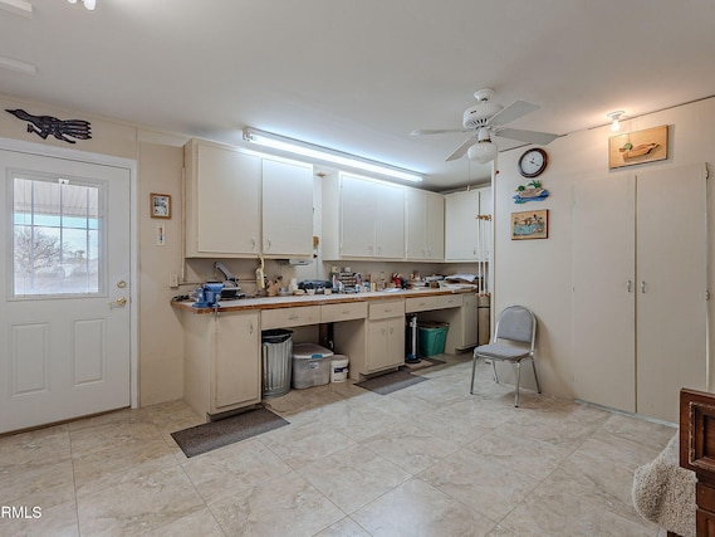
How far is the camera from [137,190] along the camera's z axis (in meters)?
3.10

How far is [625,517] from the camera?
5.81 ft

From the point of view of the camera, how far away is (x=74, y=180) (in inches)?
112

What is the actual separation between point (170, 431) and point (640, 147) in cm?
444

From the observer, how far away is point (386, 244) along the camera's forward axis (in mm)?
4771

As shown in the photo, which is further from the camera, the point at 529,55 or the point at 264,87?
the point at 264,87

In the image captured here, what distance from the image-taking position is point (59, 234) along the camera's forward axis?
278 cm

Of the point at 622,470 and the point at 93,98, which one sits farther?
the point at 93,98

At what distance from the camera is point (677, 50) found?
205 centimetres

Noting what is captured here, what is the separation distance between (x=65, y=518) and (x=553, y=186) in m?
4.30

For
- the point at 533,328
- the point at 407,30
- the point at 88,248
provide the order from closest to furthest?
1. the point at 407,30
2. the point at 88,248
3. the point at 533,328

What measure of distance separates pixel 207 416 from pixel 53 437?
42.1 inches

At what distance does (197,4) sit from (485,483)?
3.00 meters

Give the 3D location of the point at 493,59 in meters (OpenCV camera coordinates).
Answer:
(0.84, -1.29, 2.15)

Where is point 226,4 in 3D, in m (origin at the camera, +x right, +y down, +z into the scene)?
(-0.64, -1.30, 1.70)

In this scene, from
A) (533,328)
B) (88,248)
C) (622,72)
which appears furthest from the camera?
(533,328)

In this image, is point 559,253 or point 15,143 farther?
point 559,253

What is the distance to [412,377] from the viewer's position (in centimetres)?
395

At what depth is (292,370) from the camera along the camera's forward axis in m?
3.62

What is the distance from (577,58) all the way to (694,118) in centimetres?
135

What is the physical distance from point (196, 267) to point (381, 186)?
255cm

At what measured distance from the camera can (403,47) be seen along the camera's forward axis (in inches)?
80.3

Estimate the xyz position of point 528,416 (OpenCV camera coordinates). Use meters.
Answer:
(1.44, 1.25, 2.94)
